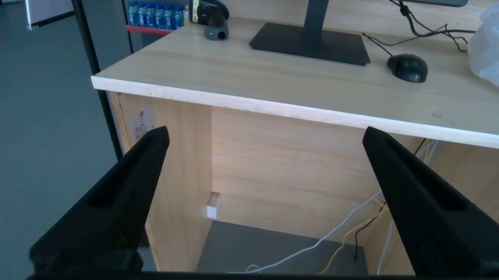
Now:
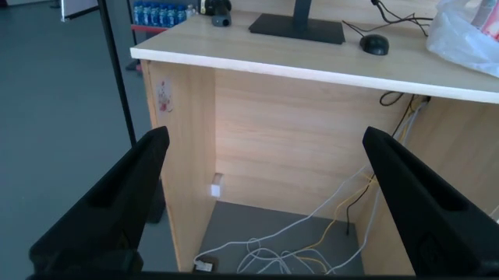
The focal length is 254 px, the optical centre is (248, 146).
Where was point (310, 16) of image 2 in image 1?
[324, 27]
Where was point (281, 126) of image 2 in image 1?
[285, 145]
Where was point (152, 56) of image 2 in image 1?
[122, 87]
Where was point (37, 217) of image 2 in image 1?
[17, 237]
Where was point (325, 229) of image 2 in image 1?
[331, 254]
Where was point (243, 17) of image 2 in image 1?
[244, 27]
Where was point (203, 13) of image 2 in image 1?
[195, 22]
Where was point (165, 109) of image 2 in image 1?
hidden
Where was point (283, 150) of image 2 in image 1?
[287, 170]
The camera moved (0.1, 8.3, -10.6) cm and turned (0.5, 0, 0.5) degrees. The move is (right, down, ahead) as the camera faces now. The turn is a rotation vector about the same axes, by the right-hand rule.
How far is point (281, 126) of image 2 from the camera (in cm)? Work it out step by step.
Same point in image 1: (285, 145)
Lens distortion: small
With the camera's turn undone = (285, 145) rotated by (-0.5, 0, -0.5) degrees = (285, 147)
Parallax in y = 147 - 126 = 21 px
Pixels from centre = 147 - 146 = 1 px
Depth = (focal length · move down - pixels from centre · move ahead) / parallax = (254 · 8.3 - 1 · (-10.6)) / 21 = (2108.2 - (-10.6)) / 21 = 2118.8 / 21 = 100.9 cm
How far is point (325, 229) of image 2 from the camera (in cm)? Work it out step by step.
Same point in image 1: (331, 254)
Lens distortion: small
With the camera's turn undone = (331, 254) rotated by (-0.5, 0, -0.5) degrees = (332, 256)
Parallax in y = 256 - 229 = 27 px
Pixels from centre = 256 - 146 = 110 px
Depth = (focal length · move down - pixels from centre · move ahead) / parallax = (254 · 8.3 - 110 · (-10.6)) / 27 = (2108.2 - (-1166)) / 27 = 3274.2 / 27 = 121.3 cm
